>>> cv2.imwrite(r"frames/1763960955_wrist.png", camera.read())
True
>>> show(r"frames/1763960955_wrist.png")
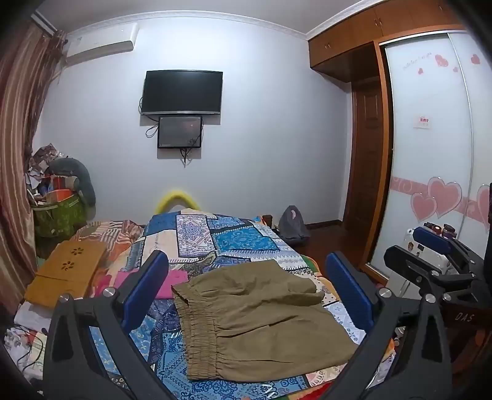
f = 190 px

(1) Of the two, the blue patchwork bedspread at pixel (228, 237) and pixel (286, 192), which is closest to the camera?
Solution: the blue patchwork bedspread at pixel (228, 237)
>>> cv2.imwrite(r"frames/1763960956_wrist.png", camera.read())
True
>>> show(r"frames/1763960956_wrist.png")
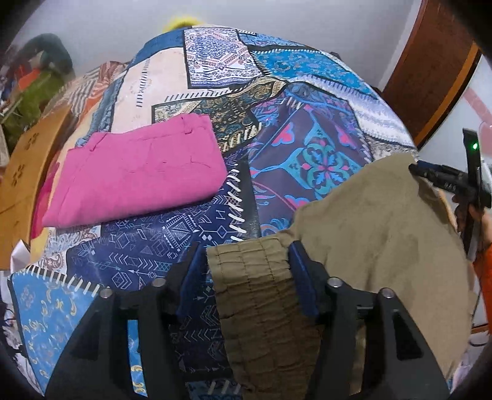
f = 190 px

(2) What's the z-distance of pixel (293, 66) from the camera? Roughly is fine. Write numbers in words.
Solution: thirty-four centimetres
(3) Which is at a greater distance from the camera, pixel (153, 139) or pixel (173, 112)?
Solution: pixel (173, 112)
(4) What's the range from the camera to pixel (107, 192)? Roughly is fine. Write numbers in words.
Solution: seventeen centimetres
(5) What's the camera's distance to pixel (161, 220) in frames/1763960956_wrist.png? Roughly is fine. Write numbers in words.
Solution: sixteen centimetres
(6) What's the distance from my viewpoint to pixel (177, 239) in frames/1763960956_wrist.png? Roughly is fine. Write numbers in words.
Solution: fifteen centimetres
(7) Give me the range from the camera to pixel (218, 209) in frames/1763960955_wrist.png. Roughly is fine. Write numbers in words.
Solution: one hundred ninety centimetres
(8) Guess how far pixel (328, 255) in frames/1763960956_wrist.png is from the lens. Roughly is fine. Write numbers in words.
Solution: fourteen centimetres
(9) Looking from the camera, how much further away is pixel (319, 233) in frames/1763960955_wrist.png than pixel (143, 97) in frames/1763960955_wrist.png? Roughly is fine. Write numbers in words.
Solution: ninety-three centimetres
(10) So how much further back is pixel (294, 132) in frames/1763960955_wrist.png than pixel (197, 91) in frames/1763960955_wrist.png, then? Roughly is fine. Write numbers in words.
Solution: forty-eight centimetres
